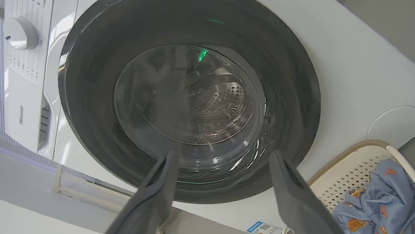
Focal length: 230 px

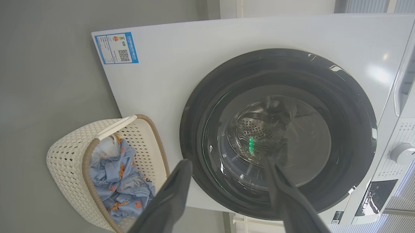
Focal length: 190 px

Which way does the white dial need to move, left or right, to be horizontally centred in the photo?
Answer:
left
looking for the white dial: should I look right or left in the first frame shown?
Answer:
left
